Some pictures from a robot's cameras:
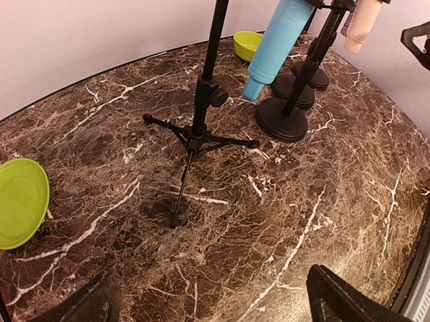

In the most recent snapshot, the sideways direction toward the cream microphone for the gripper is right.
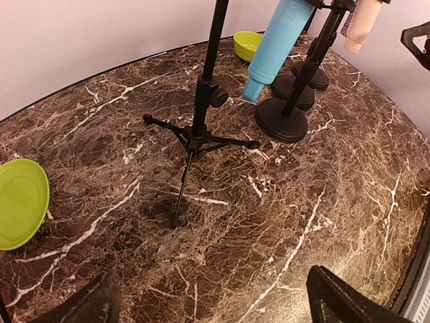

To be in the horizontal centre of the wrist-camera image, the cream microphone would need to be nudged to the left.
